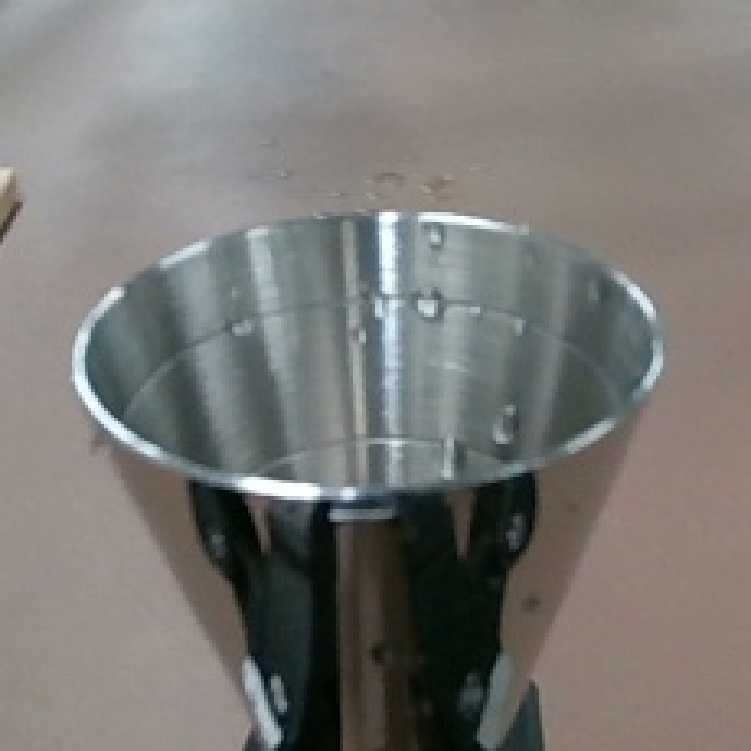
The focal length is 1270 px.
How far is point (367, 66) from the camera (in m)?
1.012
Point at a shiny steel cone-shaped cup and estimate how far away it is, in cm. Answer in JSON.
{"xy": [364, 409], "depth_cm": 12.4}
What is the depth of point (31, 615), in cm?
33.7
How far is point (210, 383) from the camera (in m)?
0.117
